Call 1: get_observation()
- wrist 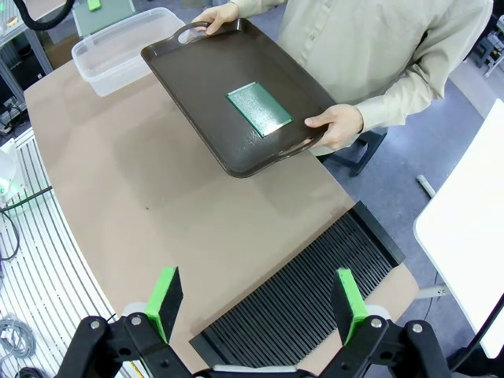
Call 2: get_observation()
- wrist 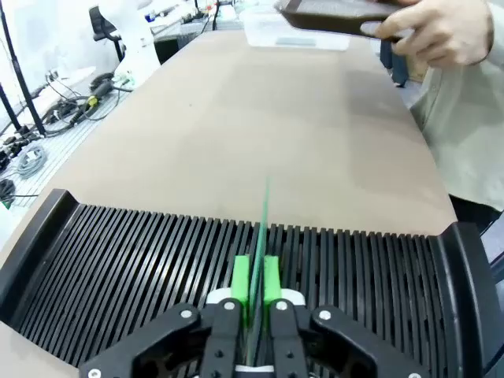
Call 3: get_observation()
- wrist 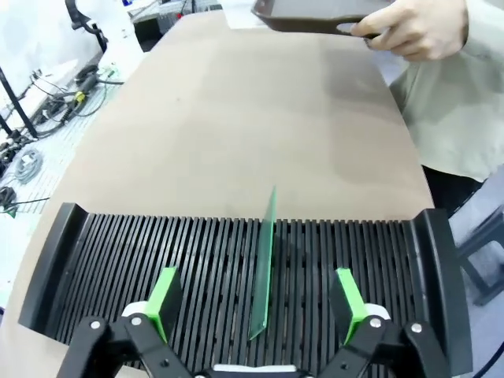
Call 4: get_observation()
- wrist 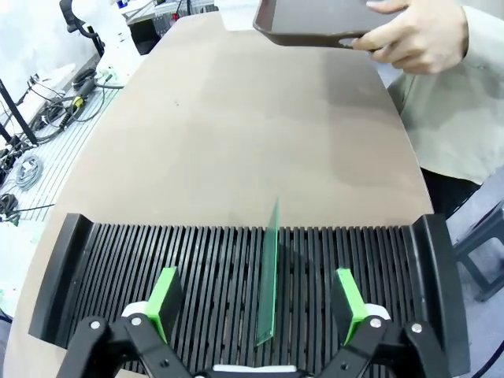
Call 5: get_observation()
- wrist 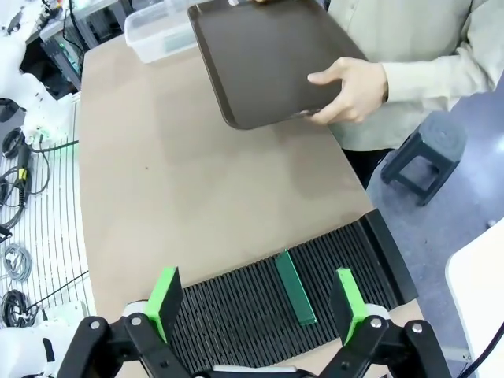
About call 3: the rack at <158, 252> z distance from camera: 305 mm.
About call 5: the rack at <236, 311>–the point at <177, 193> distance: 267 mm.
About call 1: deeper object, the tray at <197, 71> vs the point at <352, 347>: The tray at <197, 71>.
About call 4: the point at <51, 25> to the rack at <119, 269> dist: 3460 mm.
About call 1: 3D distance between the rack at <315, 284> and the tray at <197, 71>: 522 mm.
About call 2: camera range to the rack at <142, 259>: 253 mm.
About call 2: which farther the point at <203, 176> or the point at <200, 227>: The point at <203, 176>.
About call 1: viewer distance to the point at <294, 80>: 600 mm.
